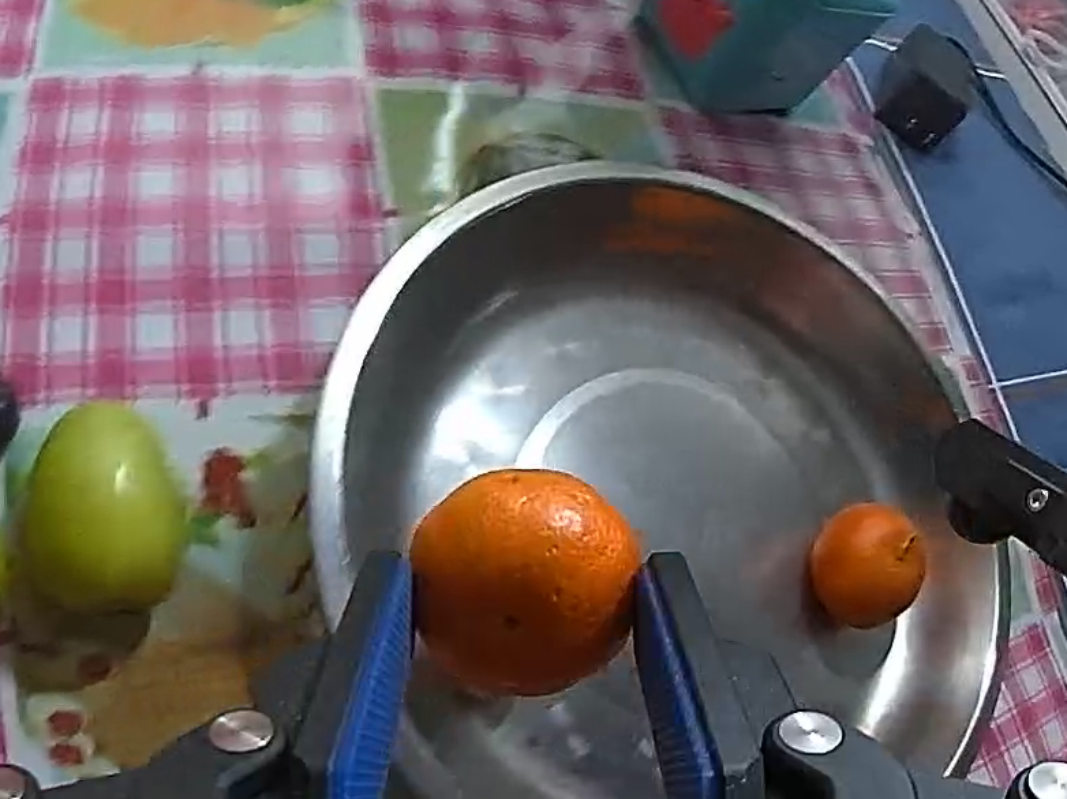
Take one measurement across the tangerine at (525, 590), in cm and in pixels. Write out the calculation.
Actual size ≈ 3.4 cm
Opposite edges: (525, 469), (525, 696)
Size in the image = 696 - 469 = 227 px
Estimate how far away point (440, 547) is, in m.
0.117
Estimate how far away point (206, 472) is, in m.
0.209
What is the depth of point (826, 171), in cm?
35.7
